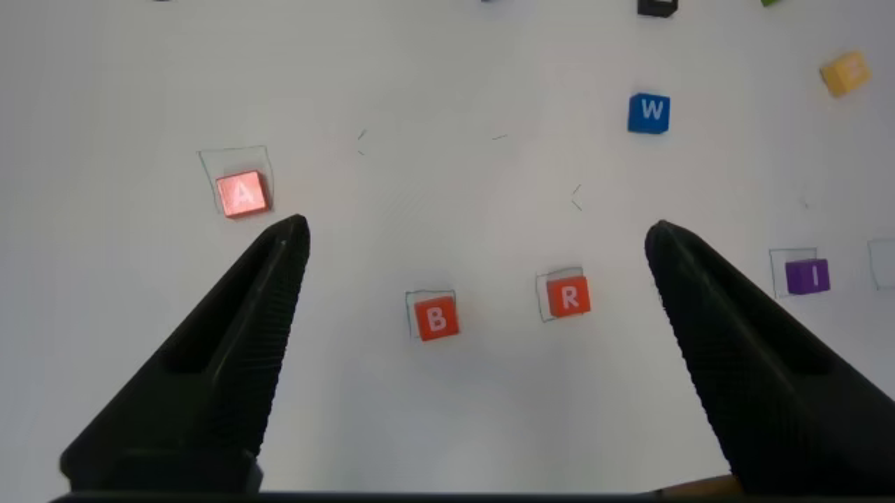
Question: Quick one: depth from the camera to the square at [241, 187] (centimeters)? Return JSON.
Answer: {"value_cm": 33}

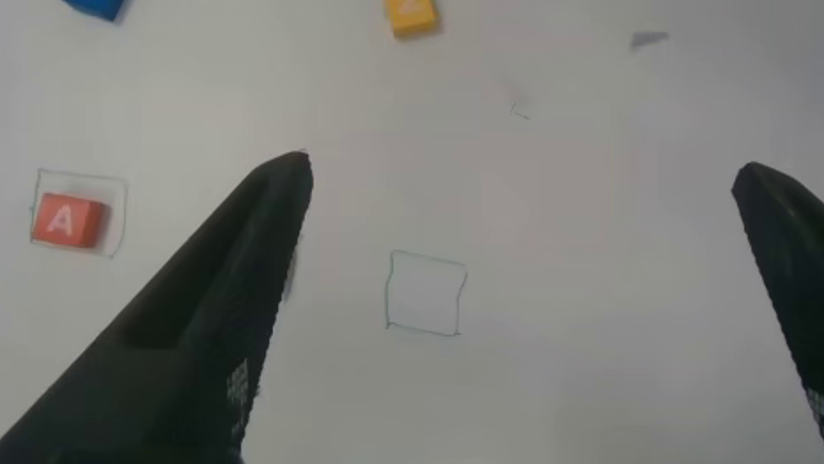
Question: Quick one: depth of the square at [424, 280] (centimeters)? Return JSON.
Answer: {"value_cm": 37}

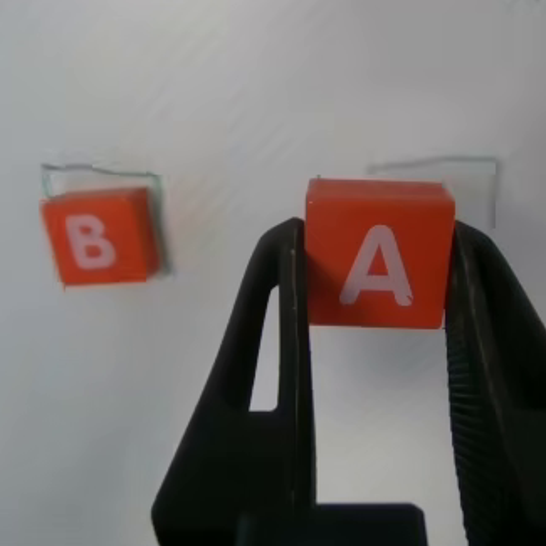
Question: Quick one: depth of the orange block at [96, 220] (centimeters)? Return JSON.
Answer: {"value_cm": 17}

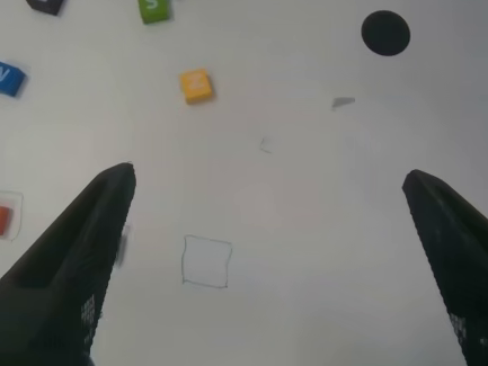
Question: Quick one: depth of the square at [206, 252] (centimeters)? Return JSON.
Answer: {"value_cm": 38}

